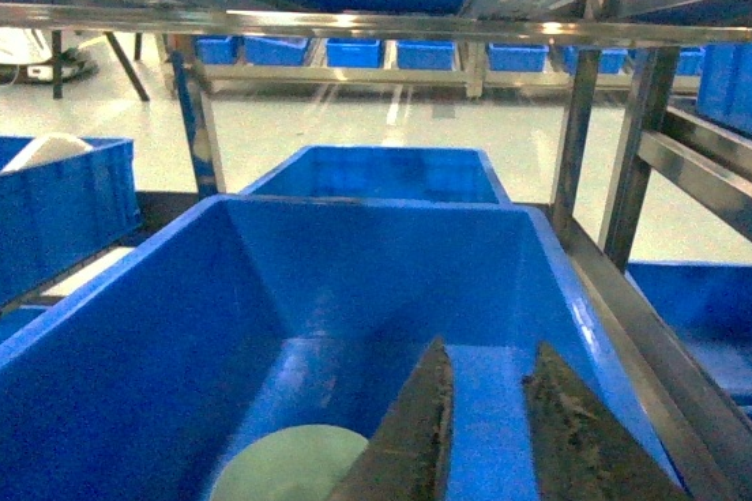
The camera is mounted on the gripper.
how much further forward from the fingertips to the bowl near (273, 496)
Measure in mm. 179 mm
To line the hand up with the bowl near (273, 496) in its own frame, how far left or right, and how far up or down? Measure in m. left 0.141 m and down 0.317 m
